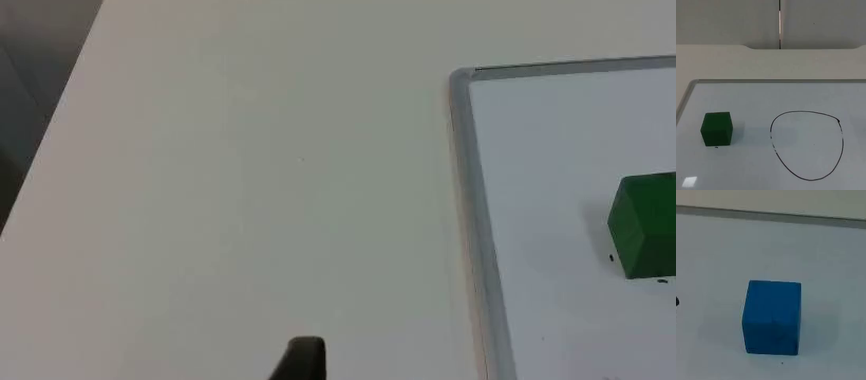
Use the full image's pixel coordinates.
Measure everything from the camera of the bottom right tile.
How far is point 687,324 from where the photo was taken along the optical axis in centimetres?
48.2

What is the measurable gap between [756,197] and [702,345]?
0.794 ft

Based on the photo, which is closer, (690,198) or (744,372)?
(744,372)

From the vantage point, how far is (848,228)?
57.3cm

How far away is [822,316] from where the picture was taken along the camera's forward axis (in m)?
0.481

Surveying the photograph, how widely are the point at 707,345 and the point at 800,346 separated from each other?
8.9cm

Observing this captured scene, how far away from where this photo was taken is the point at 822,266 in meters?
0.531

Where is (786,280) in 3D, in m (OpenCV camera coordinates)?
(0.017, -0.005, 0.519)

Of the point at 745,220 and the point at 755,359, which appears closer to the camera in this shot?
the point at 755,359

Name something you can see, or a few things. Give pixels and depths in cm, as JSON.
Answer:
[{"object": "blue cube", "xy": [771, 318], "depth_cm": 41.3}]

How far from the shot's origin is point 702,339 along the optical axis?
46.9cm

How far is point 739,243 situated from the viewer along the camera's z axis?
1.850ft

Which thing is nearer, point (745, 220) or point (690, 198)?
point (745, 220)

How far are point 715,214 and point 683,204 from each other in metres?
0.049

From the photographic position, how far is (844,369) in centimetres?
43.6

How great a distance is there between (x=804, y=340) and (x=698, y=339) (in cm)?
10.3

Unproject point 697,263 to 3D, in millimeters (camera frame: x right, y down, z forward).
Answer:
(-81, -23, 542)

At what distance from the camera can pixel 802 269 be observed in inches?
20.86
